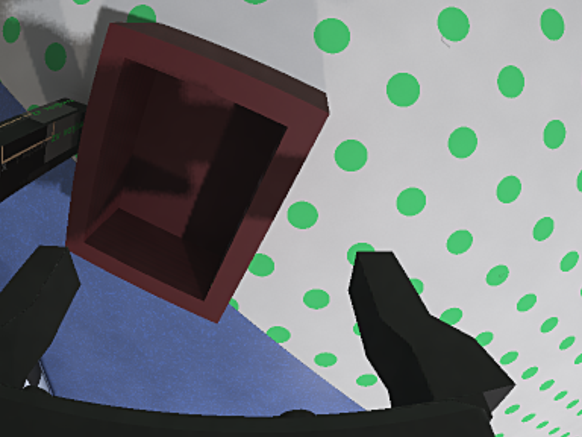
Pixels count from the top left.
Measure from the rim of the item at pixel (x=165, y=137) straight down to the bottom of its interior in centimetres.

Roughly 3.2 cm.

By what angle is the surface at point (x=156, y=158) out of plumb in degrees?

Roughly 90°.

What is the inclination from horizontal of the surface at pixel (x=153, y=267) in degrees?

Roughly 89°.

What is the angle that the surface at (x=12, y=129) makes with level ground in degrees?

Roughly 90°.

